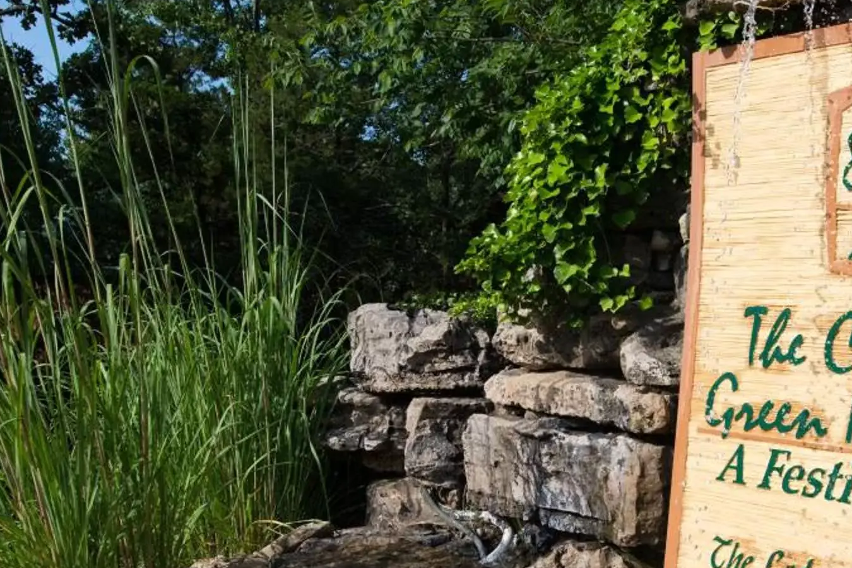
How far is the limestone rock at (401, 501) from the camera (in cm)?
410.2
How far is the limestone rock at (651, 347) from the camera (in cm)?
321.9
